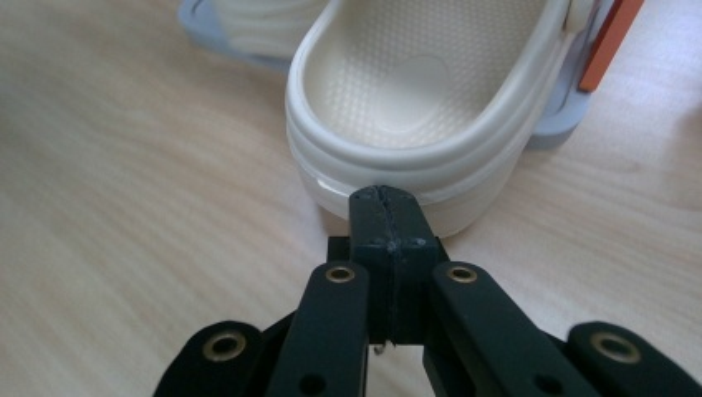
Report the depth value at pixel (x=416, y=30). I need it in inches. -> approx. 5.3 inches
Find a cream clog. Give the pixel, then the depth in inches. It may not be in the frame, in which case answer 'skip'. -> (x=431, y=106), 5.2 inches
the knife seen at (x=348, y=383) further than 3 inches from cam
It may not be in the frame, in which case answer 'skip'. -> skip
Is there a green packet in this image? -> nope
